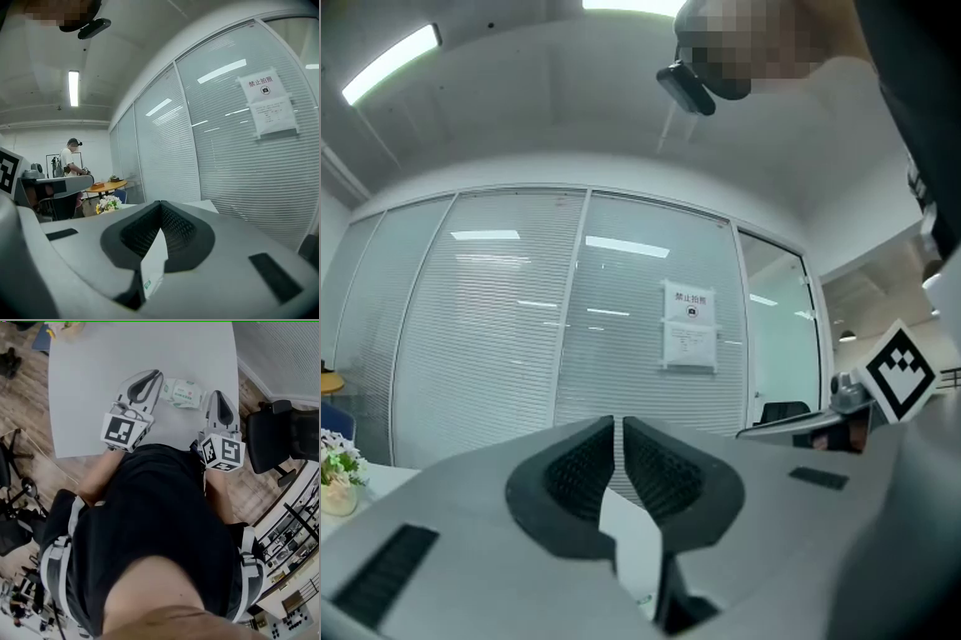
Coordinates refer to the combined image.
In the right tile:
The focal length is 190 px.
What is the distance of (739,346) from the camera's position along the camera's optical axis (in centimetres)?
113.2

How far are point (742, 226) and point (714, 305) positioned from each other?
82.8cm

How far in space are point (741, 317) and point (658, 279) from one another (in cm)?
60.1

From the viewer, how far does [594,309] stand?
97.7 cm

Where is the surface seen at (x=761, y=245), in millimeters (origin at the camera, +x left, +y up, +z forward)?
(-1070, 647, 1489)

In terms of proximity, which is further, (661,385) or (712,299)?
(712,299)

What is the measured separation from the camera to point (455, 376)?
72.4 cm

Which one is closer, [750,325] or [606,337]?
[606,337]

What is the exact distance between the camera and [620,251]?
3.601 ft

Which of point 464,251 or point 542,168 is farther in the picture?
point 542,168

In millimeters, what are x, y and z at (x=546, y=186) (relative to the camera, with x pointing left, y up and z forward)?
(667, 993, 1113)

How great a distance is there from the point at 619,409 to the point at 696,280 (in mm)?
875

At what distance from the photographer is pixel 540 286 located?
3.123 ft

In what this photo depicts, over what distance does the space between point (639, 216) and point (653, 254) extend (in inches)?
12.95

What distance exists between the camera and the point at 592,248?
1066 millimetres

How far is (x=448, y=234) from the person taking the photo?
89.5 centimetres

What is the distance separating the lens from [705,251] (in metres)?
1.248

